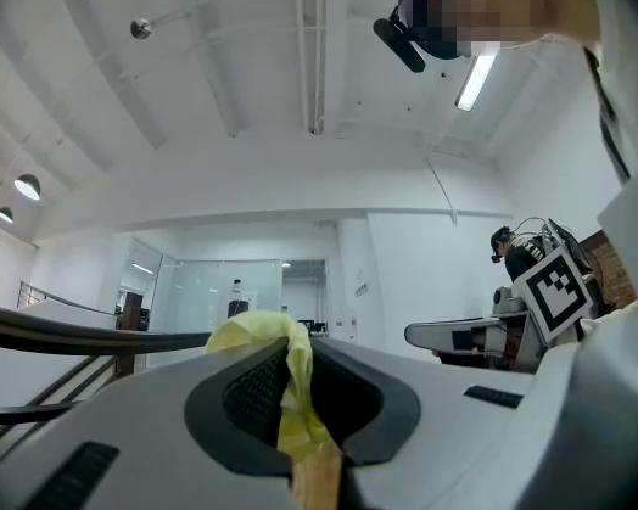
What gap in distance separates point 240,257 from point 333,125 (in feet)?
9.980

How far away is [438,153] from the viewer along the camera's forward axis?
2.359m

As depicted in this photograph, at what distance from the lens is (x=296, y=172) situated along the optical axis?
2.054m

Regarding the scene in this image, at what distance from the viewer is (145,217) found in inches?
69.93

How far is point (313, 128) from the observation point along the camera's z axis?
7.412 feet

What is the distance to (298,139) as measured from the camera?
89.61 inches

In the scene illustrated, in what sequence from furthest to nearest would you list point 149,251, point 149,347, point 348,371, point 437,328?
point 149,251 > point 149,347 > point 437,328 > point 348,371

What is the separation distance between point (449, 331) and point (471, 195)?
2934 mm

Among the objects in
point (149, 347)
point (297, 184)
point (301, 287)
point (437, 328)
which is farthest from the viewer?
point (301, 287)

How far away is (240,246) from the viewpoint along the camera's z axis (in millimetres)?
3791

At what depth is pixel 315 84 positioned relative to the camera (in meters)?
1.660

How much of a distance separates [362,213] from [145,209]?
9.171 ft

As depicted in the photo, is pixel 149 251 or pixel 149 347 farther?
pixel 149 251

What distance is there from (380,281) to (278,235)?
9.052ft

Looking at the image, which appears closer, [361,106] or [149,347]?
[149,347]

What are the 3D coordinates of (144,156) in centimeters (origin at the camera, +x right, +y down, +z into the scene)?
(-309.5, -175.8, 219.6)

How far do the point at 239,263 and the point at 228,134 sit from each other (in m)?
2.532

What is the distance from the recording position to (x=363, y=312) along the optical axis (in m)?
2.176

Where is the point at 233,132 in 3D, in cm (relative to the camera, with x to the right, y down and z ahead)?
(-125.0, -183.1, 222.7)

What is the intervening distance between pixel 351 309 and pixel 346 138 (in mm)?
2483

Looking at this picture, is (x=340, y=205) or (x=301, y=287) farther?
(x=301, y=287)

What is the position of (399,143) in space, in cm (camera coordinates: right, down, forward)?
(122.5, -164.1, 236.4)

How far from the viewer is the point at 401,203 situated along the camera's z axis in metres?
1.958
